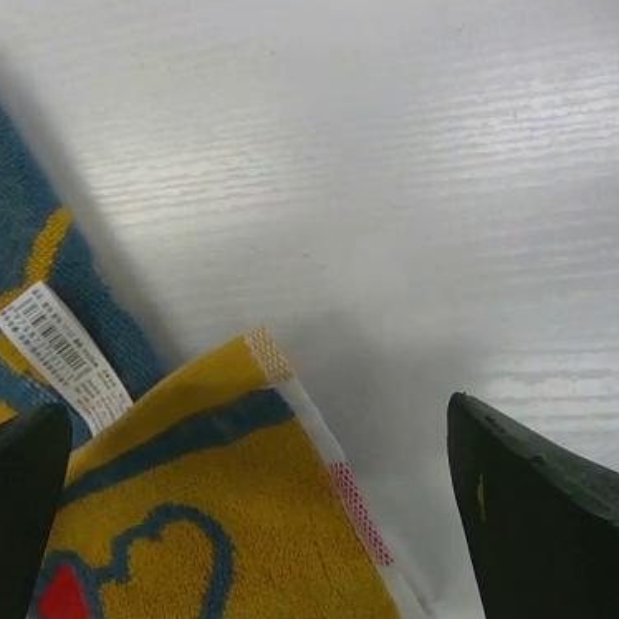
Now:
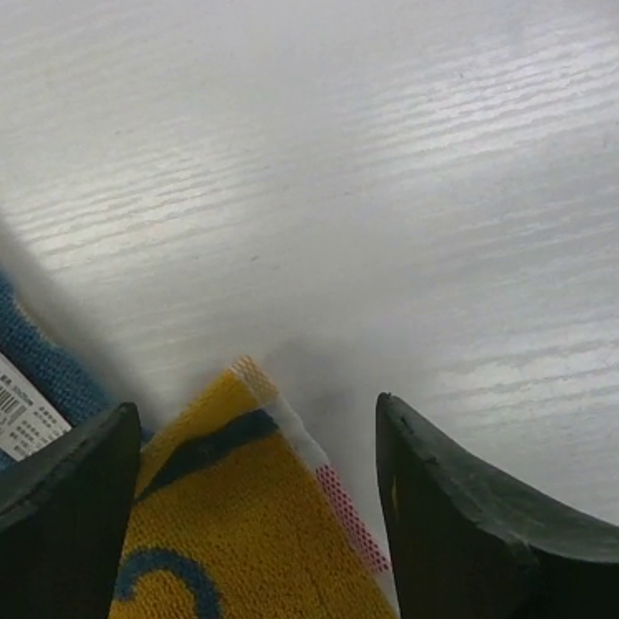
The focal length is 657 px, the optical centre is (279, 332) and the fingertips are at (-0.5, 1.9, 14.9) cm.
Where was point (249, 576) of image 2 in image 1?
[261, 538]
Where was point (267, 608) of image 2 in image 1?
[275, 567]
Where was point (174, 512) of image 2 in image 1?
[197, 476]
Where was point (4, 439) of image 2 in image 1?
[69, 392]
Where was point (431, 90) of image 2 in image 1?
[485, 124]
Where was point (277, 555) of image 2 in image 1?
[289, 525]
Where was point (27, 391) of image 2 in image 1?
[94, 354]
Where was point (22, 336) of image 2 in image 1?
[94, 297]
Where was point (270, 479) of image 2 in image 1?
[287, 463]
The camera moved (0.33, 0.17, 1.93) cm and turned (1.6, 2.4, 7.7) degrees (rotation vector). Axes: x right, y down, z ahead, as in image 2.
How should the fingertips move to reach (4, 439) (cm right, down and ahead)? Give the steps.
In image 1: (69, 392)
Lens distortion: small
Without the rotation = (69, 392) rotated by (-1.6, -2.4, -7.7) degrees = (49, 441)
Disparity in x = 49 - 4 = 45 px
Pixels from centre = 49 - 279 = -230 px
Depth = (focal length × move right - pixels from centre × move ahead) / disparity = (657 × 0.33 - (-230) × 1.93) / 45 = (216.81 - (-443.9)) / 45 = 660.71 / 45 = 14.7 cm
Right of the camera = (x - centre x) × depth / focal length = (4 - 279) × 14.7 / 657 = -6.2 cm
Down from the camera = (y - centre y) × depth / focal length = (439 - 332) × 14.7 / 657 = 2.4 cm
Offset = (right, down, depth) - fingertips = (-6.2, 2.4, 14.7) - (-0.5, 1.9, 14.9) = (-5.7, 0.5, -0.2) cm
Is that point where the fingertips would close? no
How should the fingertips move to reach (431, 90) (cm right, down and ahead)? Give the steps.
In image 1: (485, 124)
Lens distortion: small
Without the rotation = (485, 124) rotated by (-1.6, -2.4, -7.7) degrees = (426, 123)
Disparity in y = 123 - 90 = 33 px
Pixels from centre = 123 - 332 = -209 px
Depth = (focal length × move down - pixels from centre × move ahead) / disparity = (657 × 0.17 - (-209) × 1.93) / 33 = (111.69 - (-403.37)) / 33 = 515.06 / 33 = 15.6 cm
Right of the camera = (x - centre x) × depth / focal length = (431 - 279) × 15.6 / 657 = 3.6 cm
Down from the camera = (y - centre y) × depth / focal length = (90 - 332) × 15.6 / 657 = -5.7 cm
Offset = (right, down, depth) - fingertips = (3.6, -5.7, 15.6) - (-0.5, 1.9, 14.9) = (4.1, -7.6, 0.7) cm
Is that point where the fingertips would close? no
